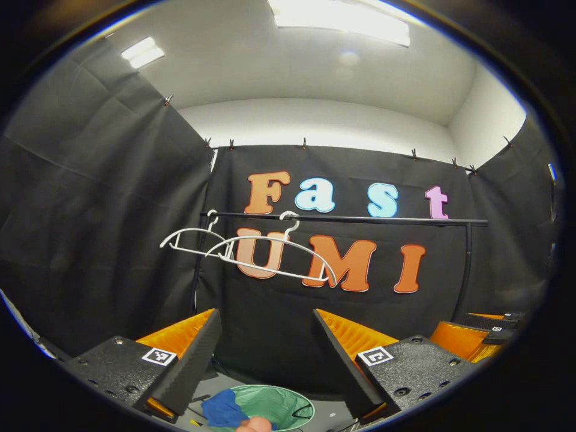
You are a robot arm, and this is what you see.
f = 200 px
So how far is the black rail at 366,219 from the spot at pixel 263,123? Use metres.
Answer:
2.19m.
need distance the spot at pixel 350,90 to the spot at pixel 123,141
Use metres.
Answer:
2.53m.
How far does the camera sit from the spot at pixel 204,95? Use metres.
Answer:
2.14m.
